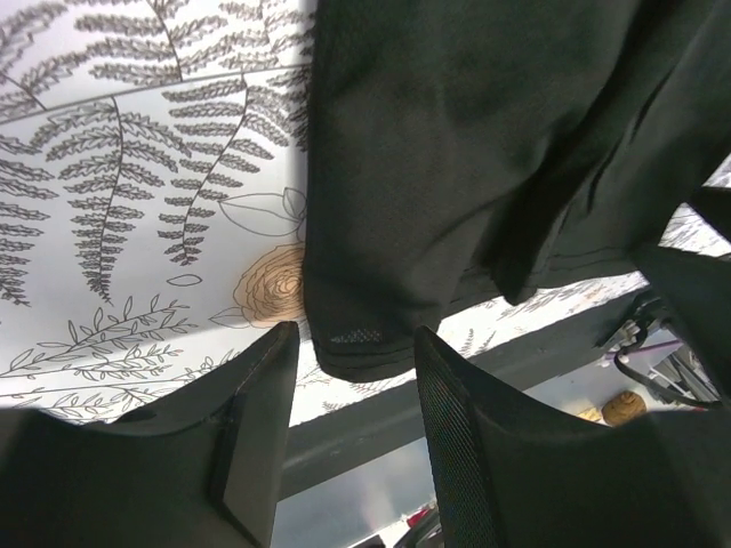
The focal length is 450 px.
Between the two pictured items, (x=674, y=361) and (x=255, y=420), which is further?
(x=674, y=361)

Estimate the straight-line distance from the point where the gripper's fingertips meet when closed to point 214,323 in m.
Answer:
0.04

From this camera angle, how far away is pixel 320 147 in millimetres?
107

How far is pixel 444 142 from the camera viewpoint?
0.12m

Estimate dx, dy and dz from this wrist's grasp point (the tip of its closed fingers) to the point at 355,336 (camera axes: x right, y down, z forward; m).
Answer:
(0.001, 0.003, 0.011)

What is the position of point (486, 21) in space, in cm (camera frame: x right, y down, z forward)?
(3.0, -5.9, 10.1)

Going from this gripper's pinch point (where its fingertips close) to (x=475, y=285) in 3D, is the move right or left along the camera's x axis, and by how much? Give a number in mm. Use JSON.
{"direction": "right", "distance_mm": 53}

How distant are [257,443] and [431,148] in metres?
0.09

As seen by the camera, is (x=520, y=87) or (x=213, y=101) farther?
(x=520, y=87)

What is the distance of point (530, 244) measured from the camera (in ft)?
0.54

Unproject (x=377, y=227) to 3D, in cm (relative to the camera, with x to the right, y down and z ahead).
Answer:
(0.6, -1.4, 12.6)

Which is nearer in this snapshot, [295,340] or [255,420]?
[255,420]

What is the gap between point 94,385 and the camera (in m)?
0.14

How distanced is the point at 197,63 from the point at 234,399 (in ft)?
0.21

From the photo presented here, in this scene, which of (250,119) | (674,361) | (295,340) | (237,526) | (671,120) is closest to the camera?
(237,526)

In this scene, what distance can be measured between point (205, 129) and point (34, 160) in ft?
0.11

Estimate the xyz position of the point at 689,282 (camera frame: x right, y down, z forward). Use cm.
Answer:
(14.7, 0.2, 19.5)

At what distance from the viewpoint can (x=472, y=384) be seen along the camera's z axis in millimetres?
92

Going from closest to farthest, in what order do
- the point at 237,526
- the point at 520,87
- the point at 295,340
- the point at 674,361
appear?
the point at 237,526 → the point at 520,87 → the point at 295,340 → the point at 674,361

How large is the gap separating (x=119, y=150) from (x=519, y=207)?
13.0 cm

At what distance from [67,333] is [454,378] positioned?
0.335ft

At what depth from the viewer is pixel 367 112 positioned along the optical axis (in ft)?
0.34

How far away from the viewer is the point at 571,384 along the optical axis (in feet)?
1.62

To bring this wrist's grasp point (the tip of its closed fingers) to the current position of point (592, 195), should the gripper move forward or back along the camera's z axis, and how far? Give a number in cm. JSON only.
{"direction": "forward", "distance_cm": 1.9}

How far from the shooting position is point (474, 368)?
10.4 centimetres

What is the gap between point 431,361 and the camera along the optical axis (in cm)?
11.0

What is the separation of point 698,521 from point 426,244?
114 millimetres
